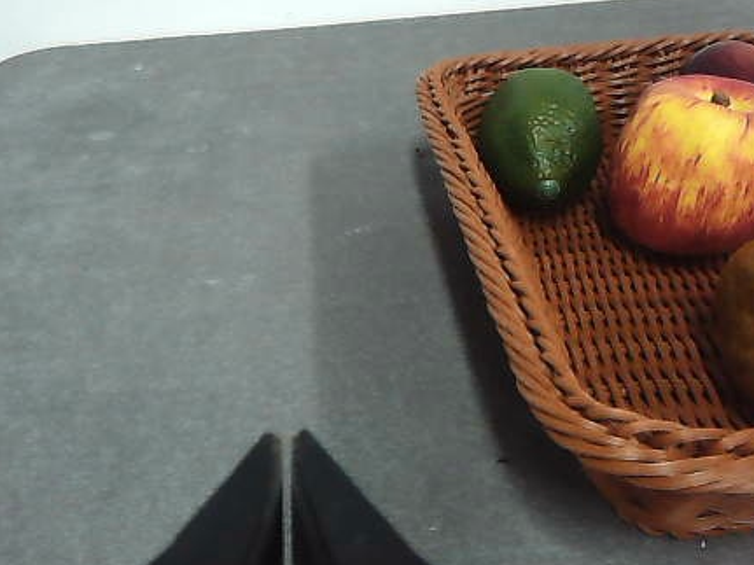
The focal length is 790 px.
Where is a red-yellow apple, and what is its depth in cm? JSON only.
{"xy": [705, 161], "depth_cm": 30.2}
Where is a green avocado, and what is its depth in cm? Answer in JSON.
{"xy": [541, 133], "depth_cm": 35.4}
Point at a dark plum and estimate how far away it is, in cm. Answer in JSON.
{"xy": [747, 60], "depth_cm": 36.0}
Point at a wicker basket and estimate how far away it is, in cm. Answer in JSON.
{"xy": [572, 404], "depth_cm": 20.5}
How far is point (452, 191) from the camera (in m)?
0.312
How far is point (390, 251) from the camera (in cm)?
38.7
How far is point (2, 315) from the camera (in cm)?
36.7
